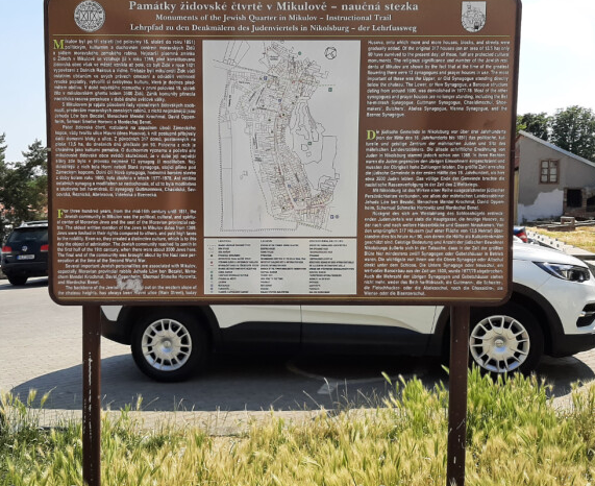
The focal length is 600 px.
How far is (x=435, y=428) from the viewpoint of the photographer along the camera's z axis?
3834mm

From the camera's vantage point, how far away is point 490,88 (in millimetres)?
3001

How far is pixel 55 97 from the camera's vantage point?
2.97 meters

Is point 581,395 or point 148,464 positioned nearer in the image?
point 148,464

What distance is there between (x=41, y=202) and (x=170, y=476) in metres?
55.4

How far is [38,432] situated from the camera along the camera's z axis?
157 inches

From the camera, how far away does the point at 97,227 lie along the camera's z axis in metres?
3.04

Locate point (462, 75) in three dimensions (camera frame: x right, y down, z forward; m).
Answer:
(0.82, -0.83, 2.99)

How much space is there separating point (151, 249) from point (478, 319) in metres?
3.66

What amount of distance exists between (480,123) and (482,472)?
1.76 m

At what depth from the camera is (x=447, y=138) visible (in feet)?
9.89

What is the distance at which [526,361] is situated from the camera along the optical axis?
18.9 feet

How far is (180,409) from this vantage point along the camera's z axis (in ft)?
17.5

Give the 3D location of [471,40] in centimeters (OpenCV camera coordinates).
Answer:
(86, -101, 298)

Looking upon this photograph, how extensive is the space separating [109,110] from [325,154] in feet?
3.62

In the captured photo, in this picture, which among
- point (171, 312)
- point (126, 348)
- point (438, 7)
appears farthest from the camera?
point (126, 348)

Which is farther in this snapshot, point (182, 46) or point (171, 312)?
point (171, 312)

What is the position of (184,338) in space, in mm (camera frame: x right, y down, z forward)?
(-1108, 936, 5951)

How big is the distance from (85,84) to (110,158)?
381 mm

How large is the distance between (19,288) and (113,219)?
14.8 meters

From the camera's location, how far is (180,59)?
299 cm

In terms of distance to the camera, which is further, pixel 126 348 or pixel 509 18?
pixel 126 348

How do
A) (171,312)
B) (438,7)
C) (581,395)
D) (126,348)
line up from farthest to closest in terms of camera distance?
(126,348), (171,312), (581,395), (438,7)
